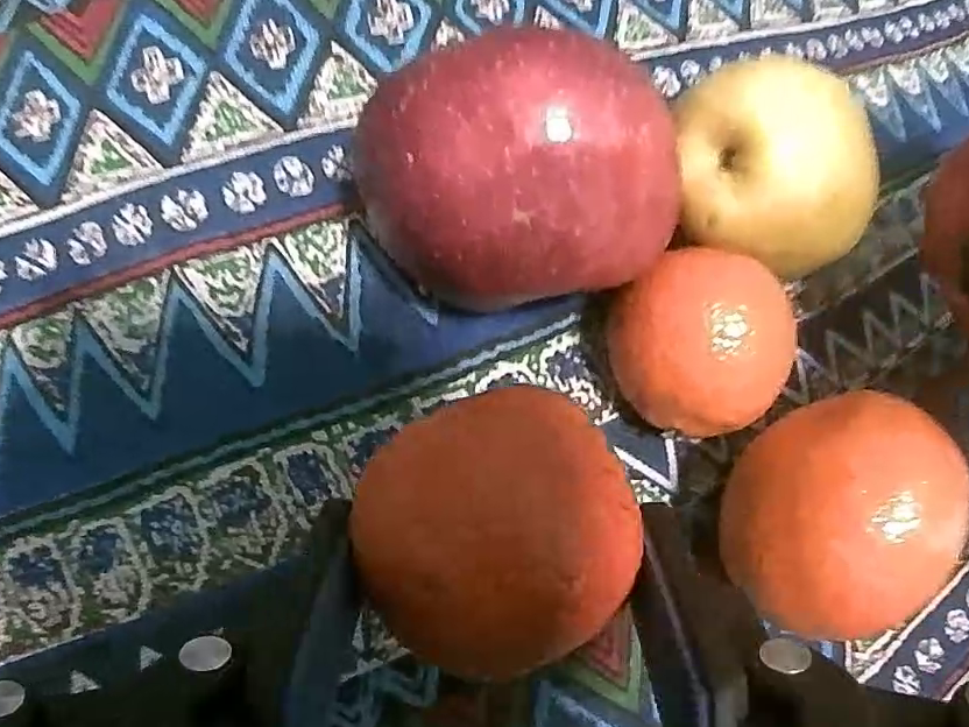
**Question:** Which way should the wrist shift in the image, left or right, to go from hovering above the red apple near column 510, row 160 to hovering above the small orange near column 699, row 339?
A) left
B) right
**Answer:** B

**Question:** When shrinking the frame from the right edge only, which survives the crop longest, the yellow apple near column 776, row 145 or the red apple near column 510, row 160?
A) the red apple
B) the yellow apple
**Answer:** A

